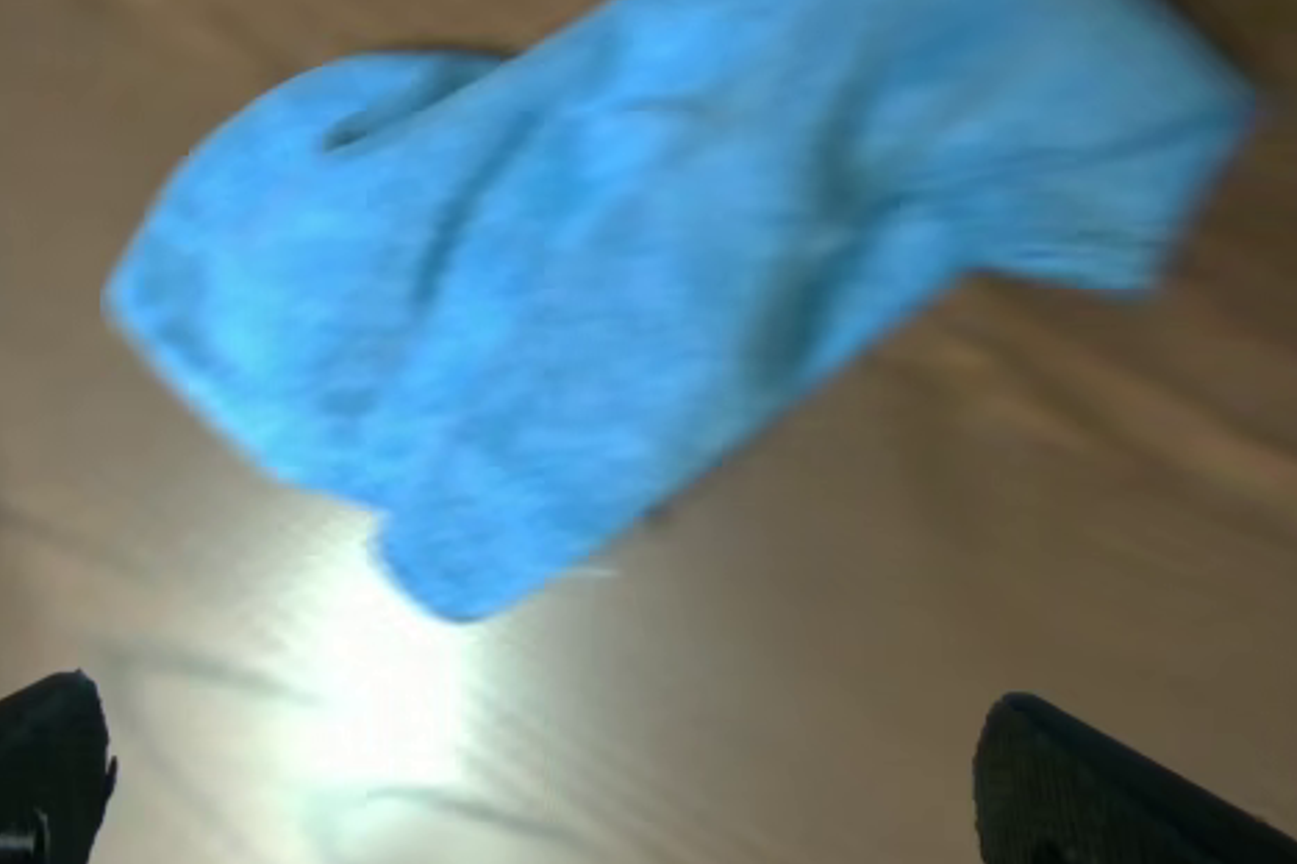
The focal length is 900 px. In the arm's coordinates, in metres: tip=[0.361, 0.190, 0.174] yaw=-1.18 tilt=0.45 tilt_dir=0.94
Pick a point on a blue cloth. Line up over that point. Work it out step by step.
Blue cloth: pixel (498, 276)
Where the gripper would land: (691, 517)
Gap right in the picture ≈ -0.056 m
Gap up in the picture ≈ 0.073 m
Picture right, in the arm's axes = (cos(yaw), sin(yaw)) = (cos(-1.18), sin(-1.18)) = (0.381, -0.925)
Picture up, in the arm's axes = (-sin(yaw), cos(yaw)) = (0.925, 0.381)
Move = gap right × picture right + gap up × picture up = -0.056 × (0.381, -0.925) + 0.073 × (0.925, 0.381) = (0.046, 0.080) m
New position = tip + move = (0.361, 0.190) + (0.046, 0.080) = (0.407, 0.270) m
Distance to move = √(0.046² + 0.080²) = 0.092 m
Lined up before the move (within 0.02 m)? 0.092 ≥ 0.02, so no
